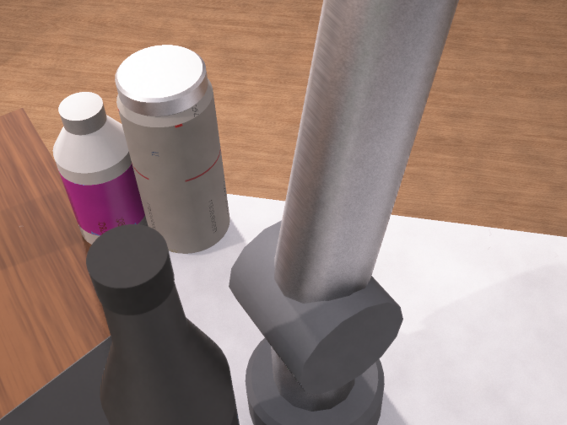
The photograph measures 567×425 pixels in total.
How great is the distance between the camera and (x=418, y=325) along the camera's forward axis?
523 mm

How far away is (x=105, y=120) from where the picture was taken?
517 mm

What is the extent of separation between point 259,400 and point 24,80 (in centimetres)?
160.3

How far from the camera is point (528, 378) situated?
49.4 cm

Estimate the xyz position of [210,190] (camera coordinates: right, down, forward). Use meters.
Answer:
(-0.051, -0.015, 0.530)

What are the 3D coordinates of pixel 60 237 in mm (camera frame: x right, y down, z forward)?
(-175, 19, 588)

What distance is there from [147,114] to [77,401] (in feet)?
0.622

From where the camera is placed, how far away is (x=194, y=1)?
2.066 metres

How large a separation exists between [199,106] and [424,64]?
221 mm

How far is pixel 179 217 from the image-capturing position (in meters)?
0.535

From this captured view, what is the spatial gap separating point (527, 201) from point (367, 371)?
1.163m

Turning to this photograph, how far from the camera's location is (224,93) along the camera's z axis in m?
1.797

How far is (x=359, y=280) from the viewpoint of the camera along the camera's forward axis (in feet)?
1.199

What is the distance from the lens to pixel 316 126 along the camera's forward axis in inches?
12.28

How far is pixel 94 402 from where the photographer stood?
48.2cm

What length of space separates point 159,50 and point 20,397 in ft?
0.809

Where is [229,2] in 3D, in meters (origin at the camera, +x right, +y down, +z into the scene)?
(-0.148, -0.574, 2.057)

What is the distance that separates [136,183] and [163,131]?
9.0 cm
